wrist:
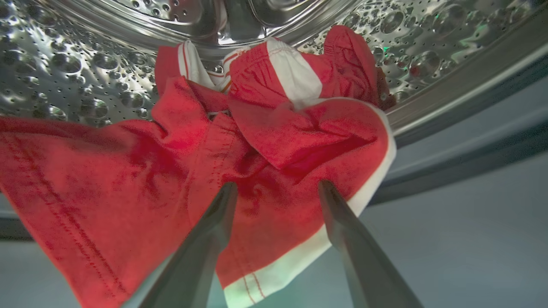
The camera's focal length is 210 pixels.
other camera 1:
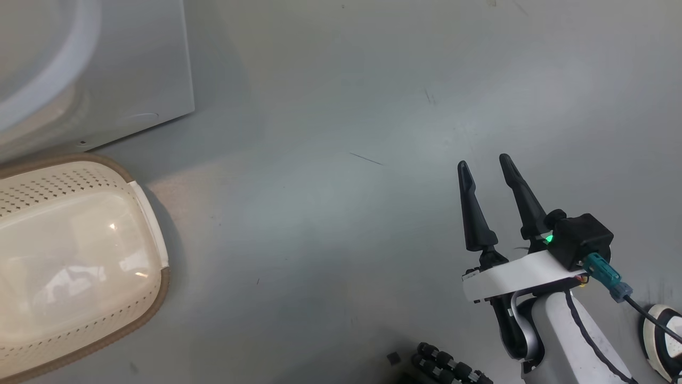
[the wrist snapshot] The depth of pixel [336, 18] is 0.25 metres.
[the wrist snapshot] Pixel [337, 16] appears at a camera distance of 0.25 metres.
